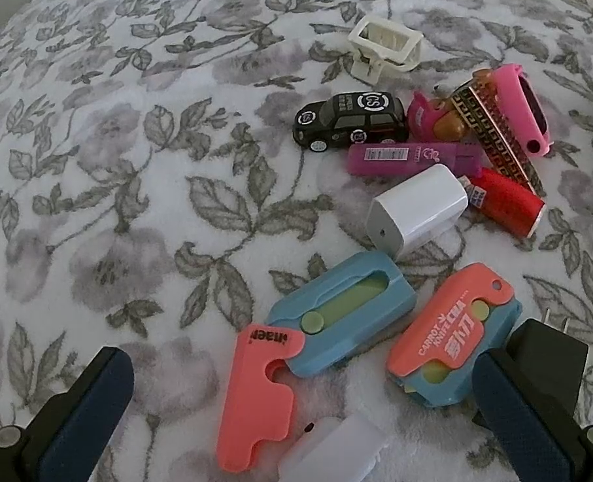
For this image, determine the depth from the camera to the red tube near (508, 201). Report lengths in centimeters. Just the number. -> 19.6
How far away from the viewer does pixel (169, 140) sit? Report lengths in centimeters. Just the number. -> 27.7
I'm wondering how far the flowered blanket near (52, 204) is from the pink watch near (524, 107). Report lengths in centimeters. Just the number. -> 32.8
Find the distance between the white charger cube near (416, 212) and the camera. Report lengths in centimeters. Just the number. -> 18.0
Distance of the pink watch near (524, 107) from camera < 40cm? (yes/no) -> Yes.
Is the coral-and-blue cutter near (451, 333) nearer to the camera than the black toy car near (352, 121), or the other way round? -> coral-and-blue cutter
